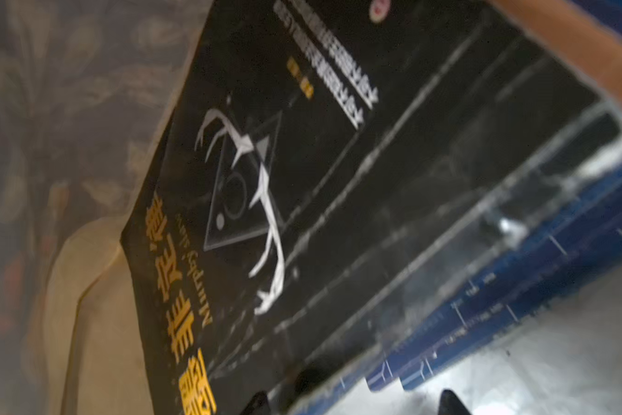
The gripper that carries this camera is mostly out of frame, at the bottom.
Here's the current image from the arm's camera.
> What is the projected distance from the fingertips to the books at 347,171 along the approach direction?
21 mm
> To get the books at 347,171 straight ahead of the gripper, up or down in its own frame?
Up
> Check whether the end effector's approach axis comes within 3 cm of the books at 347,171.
No
